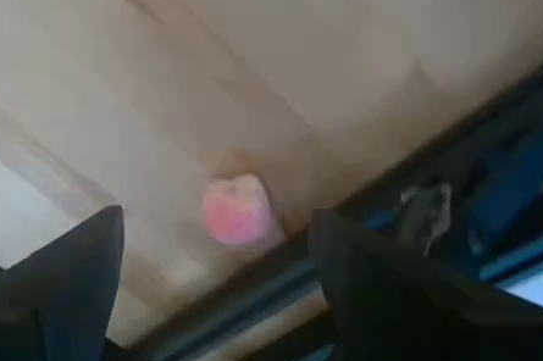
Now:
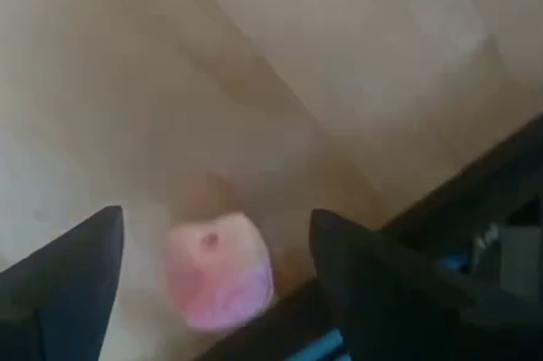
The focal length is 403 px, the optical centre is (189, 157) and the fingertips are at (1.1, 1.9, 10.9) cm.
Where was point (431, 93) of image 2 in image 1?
[380, 103]
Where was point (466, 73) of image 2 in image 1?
[405, 92]
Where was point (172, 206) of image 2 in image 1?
[208, 168]
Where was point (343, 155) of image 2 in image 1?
[322, 143]
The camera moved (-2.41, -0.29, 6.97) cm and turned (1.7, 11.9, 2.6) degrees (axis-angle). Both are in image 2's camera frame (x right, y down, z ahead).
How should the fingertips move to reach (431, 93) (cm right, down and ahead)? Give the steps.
Same point in image 1: (380, 103)
Lens distortion: small
Corrected for the turn = (380, 103) rotated by (-1.7, -11.9, -2.6) degrees = (283, 112)
Shift in x = 283 - 431 = -148 px
Pixels from centre = 283 - 189 = 94 px
Depth = (focal length * move right - pixels from centre * move ahead) / shift = (403 * (-2.41) - 94 * 6.97) / (-148) = (-971.23 - 655.18) / (-148) = -1626.41 / (-148) = 11.0 cm
Right of the camera = (x - centre x) * depth / focal length = (431 - 189) * 11.0 / 403 = 6.6 cm
Down from the camera = (y - centre y) * depth / focal length = (93 - 157) * 11.0 / 403 = -1.7 cm
Offset = (right, down, depth) - fingertips = (6.6, -1.7, 11.0) - (1.1, 1.9, 10.9) = (5.5, -3.6, 0.1) cm
Between the fingers? no
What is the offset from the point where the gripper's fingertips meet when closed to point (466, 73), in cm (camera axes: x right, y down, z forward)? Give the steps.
Same point in image 1: (405, 92)
Lens distortion: small
Corrected for the turn = (405, 92) rotated by (-1.7, -11.9, -2.6) degrees = (304, 102)
Shift in x = 304 - 466 = -162 px
Pixels from centre = 304 - 189 = 115 px
Depth = (focal length * move right - pixels from centre * move ahead) / shift = (403 * (-2.41) - 115 * 6.97) / (-162) = (-971.23 - 801.55) / (-162) = -1772.78 / (-162) = 10.9 cm
Right of the camera = (x - centre x) * depth / focal length = (466 - 189) * 10.9 / 403 = 7.5 cm
Down from the camera = (y - centre y) * depth / focal length = (73 - 157) * 10.9 / 403 = -2.3 cm
Offset = (right, down, depth) - fingertips = (7.5, -2.3, 10.9) - (1.1, 1.9, 10.9) = (6.4, -4.2, 0.0) cm
Between the fingers? no
